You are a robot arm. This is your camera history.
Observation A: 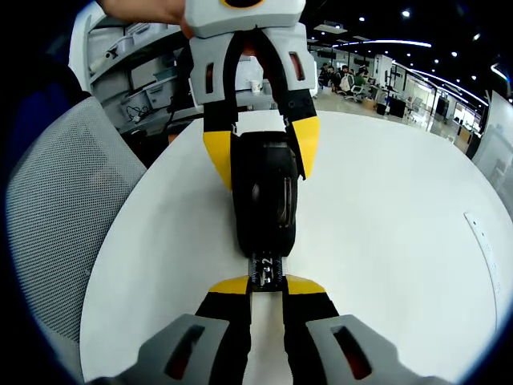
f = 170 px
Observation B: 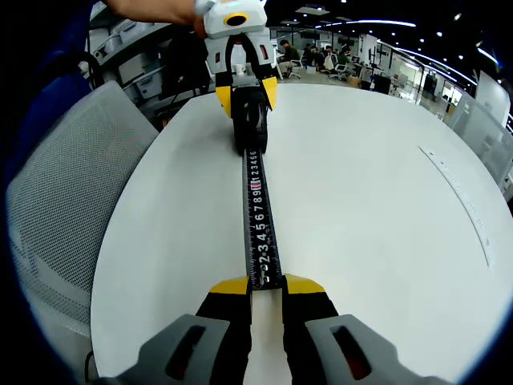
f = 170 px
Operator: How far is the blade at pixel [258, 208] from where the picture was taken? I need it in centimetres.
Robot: 15.1 cm.
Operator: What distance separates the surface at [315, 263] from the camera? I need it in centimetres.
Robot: 13.2 cm.
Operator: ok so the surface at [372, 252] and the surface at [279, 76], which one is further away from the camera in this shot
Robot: The surface at [279, 76].
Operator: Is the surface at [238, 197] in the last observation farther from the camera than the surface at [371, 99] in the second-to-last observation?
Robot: No.
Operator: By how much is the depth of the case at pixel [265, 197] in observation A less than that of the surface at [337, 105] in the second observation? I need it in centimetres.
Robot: 25.3 cm.
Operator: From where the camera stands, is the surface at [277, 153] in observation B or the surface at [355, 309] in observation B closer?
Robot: The surface at [355, 309] in observation B.
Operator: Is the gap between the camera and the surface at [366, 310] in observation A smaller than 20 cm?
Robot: Yes.
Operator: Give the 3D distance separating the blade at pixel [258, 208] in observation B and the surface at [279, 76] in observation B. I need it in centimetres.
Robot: 447.7 cm.
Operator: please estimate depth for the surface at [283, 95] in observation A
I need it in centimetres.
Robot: 10.7 cm.
